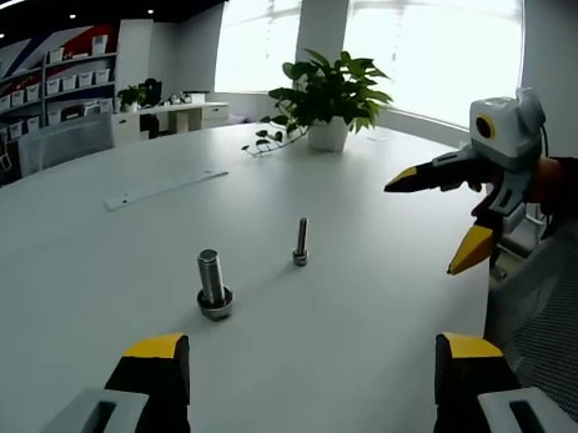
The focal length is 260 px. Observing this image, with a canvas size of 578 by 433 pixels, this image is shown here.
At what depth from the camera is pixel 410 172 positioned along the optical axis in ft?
0.942

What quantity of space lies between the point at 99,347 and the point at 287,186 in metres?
0.457

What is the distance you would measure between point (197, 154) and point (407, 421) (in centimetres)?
79.3

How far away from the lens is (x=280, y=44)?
291.7 centimetres

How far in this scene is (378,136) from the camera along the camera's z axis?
1387 mm

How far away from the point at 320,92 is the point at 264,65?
9.790 ft

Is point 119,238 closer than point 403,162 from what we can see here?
Yes

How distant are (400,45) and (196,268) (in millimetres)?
2669

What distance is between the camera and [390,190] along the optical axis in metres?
0.302

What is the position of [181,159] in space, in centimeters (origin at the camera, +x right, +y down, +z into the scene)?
(-31.1, -16.6, 70.8)

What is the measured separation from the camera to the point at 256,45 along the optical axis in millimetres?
3166

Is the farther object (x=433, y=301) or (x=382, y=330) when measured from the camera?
(x=433, y=301)

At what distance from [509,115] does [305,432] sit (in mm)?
311

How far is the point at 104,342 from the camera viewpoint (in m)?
0.182

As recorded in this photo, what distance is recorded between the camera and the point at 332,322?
0.239 metres

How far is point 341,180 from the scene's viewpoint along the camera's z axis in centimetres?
62.5

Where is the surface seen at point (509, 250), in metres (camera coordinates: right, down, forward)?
(1.087, 0.160, 0.964)

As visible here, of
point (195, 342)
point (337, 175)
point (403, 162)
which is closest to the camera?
point (195, 342)

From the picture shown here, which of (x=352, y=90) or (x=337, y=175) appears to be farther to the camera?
(x=352, y=90)

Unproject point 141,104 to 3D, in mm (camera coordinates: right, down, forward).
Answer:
(-1871, -1413, 2745)

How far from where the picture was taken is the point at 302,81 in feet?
2.662

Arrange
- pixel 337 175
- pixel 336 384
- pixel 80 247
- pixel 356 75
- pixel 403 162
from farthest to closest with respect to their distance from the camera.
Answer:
pixel 403 162
pixel 356 75
pixel 337 175
pixel 80 247
pixel 336 384

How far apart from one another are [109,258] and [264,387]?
0.259 m
